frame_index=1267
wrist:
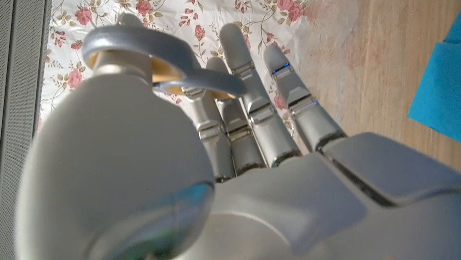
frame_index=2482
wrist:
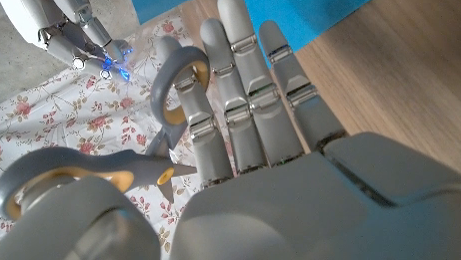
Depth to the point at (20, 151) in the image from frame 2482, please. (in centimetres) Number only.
81.3
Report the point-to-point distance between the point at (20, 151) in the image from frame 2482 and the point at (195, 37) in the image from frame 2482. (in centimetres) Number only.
77.8
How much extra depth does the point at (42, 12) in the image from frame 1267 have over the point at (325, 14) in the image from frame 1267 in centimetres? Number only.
92.2
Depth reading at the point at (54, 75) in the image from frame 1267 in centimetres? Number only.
72.7
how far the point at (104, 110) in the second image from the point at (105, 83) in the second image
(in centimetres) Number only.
10.7
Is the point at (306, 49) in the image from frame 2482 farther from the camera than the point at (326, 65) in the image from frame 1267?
no
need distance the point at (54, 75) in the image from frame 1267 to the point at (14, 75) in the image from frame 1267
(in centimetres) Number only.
90.3
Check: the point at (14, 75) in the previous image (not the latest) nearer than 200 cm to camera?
yes
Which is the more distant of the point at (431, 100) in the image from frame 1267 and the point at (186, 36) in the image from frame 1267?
point at (186, 36) in the image from frame 1267
